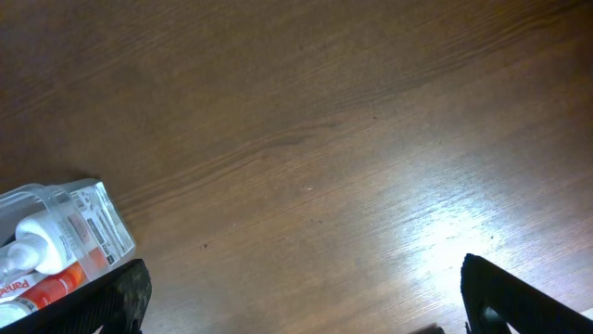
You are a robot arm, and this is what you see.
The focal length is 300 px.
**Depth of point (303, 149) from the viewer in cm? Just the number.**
37

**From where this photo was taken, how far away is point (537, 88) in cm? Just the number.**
36

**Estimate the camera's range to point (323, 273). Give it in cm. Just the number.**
40

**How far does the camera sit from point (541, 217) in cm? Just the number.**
39

